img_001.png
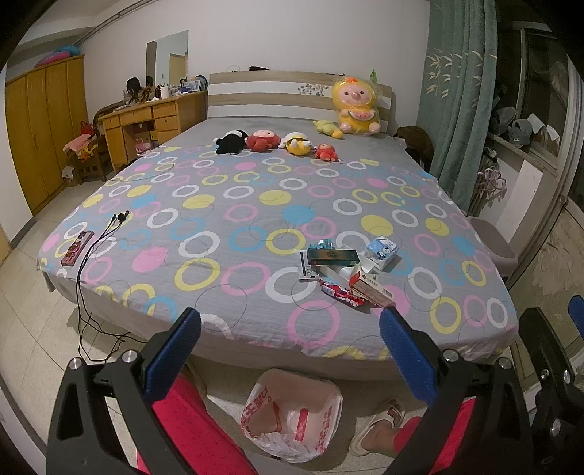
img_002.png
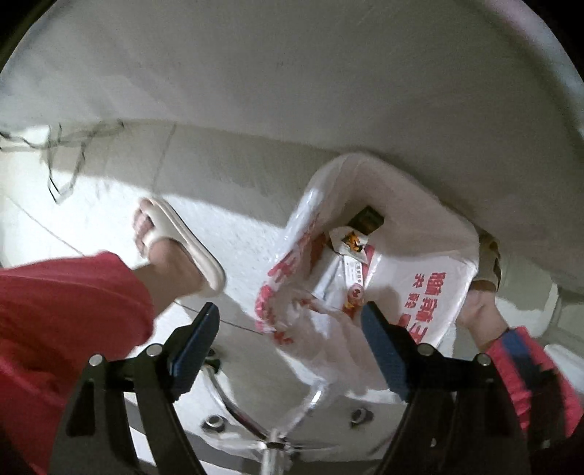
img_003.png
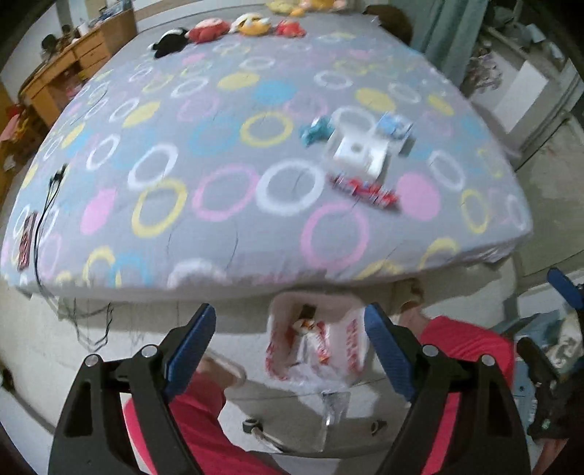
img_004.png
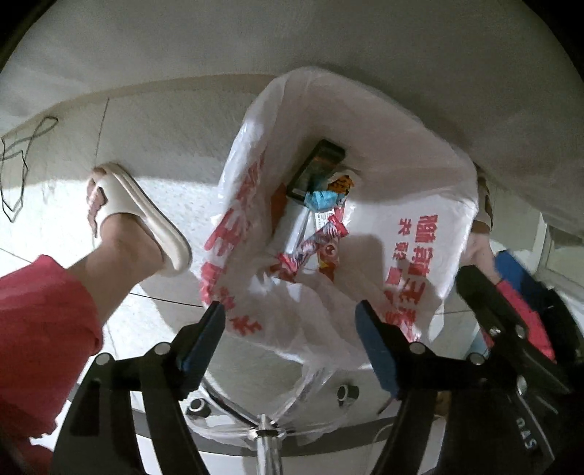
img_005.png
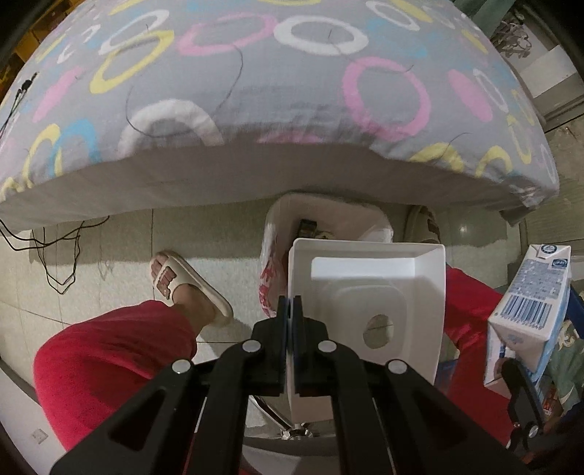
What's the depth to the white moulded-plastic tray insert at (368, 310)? 0.11 meters
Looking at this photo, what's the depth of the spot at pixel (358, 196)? 0.38 meters
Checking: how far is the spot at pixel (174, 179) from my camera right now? 0.23 meters
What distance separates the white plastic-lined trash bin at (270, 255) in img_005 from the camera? 0.37 meters
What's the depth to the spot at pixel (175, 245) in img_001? 0.55 meters
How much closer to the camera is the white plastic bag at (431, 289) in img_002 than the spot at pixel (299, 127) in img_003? 0.12 meters
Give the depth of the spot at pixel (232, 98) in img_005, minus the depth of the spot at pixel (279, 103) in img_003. -0.27 meters
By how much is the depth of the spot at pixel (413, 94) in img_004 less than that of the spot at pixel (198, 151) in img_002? 0.30 meters
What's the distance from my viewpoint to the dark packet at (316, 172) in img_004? 0.30 meters
